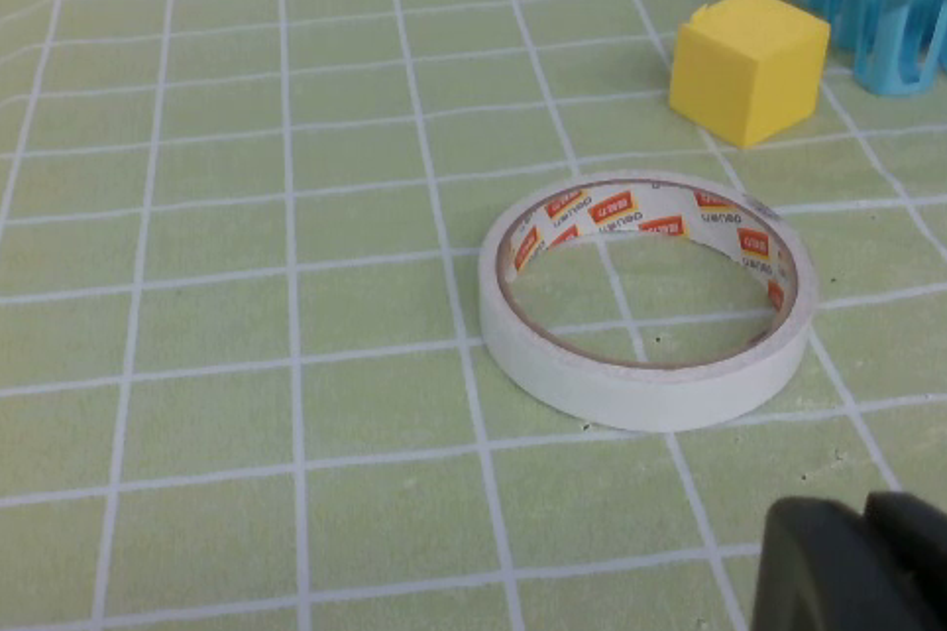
**Edge to edge, how wide is the tape roll seen at (637, 396) in centimeters?**
About 9.1 cm

**Edge to edge, how wide is the yellow cube seen at (751, 52) in centimeters?**
About 5.3 cm

**Of the yellow cube seen at (751, 52) and the tape roll seen at (637, 396), which has the smaller depth?**
The tape roll

